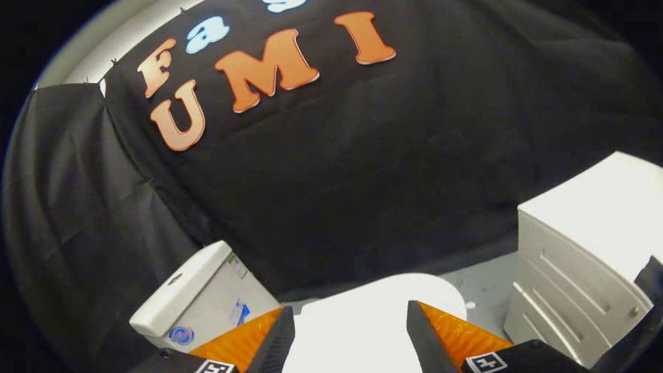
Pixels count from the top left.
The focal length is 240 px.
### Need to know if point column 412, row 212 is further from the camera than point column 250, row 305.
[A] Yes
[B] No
[A]

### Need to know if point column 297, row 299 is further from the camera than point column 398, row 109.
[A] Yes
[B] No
[A]

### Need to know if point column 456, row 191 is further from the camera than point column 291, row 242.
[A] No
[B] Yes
[A]

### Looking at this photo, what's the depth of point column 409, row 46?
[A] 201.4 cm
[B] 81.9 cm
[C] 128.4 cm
[B]

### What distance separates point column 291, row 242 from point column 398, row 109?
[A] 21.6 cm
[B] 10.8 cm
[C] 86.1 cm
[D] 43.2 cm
[C]

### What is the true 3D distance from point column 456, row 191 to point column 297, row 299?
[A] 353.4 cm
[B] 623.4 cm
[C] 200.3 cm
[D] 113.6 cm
[D]

